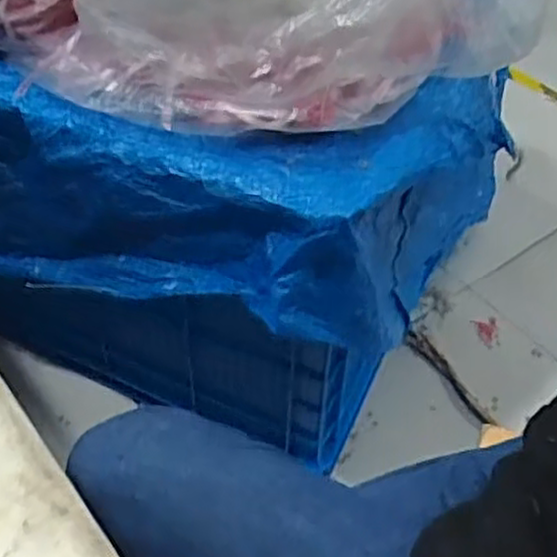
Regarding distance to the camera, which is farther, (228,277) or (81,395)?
(81,395)

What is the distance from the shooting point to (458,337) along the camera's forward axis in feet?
4.143

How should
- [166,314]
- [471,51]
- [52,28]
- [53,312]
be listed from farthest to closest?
[53,312] > [166,314] > [52,28] > [471,51]

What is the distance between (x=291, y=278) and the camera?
76.3 centimetres

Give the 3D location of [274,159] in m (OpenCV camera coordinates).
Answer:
(-0.005, -0.124, 0.765)

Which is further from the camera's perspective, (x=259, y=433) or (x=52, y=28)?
(x=259, y=433)

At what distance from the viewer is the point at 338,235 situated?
28.91 inches

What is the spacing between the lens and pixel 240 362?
3.308ft

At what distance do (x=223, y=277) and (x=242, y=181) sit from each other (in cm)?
12.0

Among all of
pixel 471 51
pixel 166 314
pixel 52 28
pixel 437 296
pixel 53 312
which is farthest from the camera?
pixel 437 296

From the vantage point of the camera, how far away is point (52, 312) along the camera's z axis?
110.0 cm

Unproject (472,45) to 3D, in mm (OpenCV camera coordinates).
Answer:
(200, -240, 752)

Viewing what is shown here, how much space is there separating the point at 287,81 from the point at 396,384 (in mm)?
585

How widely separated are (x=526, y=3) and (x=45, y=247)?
24.50 inches

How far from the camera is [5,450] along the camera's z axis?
1.161 feet

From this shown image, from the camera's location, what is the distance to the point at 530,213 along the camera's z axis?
4.923 ft

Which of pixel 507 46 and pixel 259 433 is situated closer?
pixel 507 46

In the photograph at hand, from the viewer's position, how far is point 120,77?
2.609 feet

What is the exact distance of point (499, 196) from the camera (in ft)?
4.951

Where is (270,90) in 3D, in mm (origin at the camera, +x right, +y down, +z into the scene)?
(-8, -189, 732)

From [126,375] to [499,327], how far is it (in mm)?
616

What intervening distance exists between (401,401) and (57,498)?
872 mm

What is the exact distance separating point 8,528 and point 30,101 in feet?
1.944
